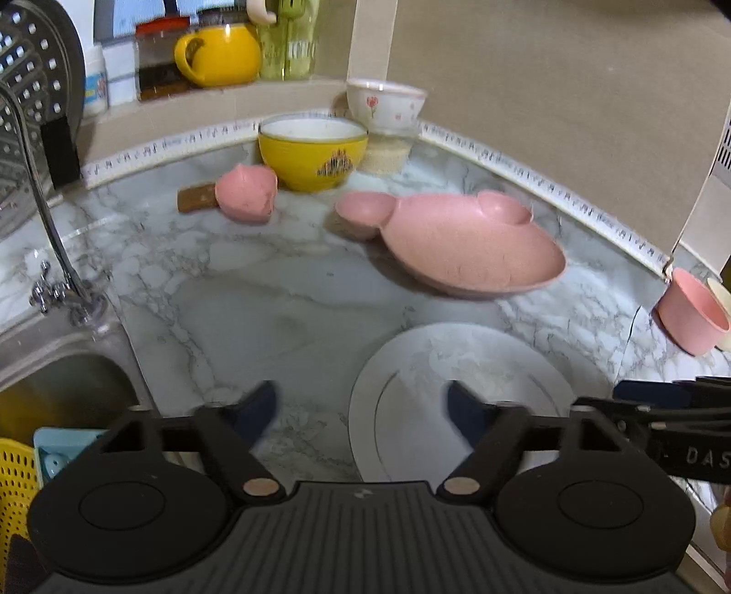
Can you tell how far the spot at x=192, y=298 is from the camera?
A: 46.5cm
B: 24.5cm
B
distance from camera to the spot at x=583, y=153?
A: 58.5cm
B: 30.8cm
B
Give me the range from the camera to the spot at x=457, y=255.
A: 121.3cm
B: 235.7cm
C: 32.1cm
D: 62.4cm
C
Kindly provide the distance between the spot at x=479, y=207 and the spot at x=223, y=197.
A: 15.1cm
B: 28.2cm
B
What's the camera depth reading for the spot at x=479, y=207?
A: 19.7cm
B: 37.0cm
B
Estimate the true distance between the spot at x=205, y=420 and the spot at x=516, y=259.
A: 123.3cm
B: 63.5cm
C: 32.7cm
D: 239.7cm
C
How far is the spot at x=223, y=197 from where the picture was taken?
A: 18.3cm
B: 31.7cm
B
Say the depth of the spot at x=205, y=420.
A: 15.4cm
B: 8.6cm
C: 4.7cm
B
